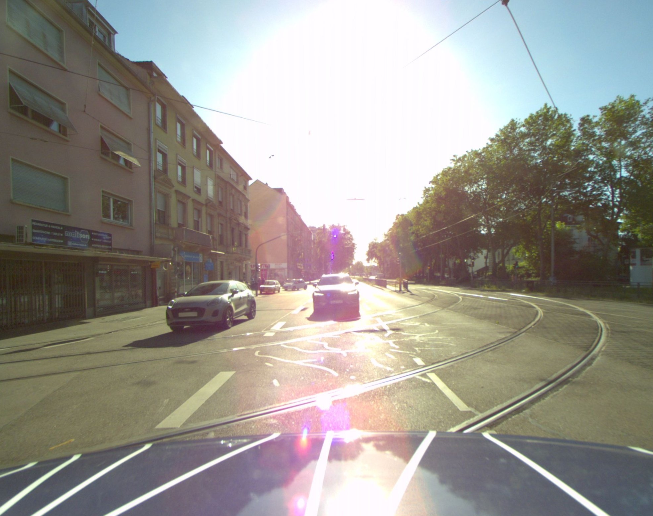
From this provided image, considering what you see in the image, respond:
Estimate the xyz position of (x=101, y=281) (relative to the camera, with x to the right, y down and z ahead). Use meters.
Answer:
(-10.80, 1.17, 14.68)

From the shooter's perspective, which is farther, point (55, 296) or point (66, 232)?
point (55, 296)

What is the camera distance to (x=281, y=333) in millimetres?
8732

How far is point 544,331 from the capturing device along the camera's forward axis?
7576mm

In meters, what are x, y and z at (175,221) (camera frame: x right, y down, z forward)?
(-10.45, -2.47, 21.42)

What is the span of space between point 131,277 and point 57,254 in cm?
561

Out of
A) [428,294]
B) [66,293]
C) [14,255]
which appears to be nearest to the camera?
[14,255]

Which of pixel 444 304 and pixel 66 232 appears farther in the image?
pixel 444 304

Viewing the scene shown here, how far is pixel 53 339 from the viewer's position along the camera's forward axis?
382 inches

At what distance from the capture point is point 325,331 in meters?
8.85

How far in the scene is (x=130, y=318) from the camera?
46.5 ft

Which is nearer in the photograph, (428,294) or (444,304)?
(444,304)

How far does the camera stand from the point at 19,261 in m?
11.0

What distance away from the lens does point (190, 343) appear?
7.81 m

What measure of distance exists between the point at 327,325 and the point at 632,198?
33.9 m

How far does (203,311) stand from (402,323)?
602cm

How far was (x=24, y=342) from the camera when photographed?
366 inches

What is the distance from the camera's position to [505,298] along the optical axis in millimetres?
17478

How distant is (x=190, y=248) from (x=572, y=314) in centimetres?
2309

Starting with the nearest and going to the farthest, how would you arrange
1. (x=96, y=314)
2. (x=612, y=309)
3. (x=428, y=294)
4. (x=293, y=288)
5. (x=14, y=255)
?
(x=14, y=255) < (x=612, y=309) < (x=96, y=314) < (x=428, y=294) < (x=293, y=288)

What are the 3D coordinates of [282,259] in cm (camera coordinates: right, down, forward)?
(-933, 46, 6461)

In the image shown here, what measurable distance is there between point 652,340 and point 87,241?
1793 cm

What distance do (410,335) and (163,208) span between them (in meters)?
18.8
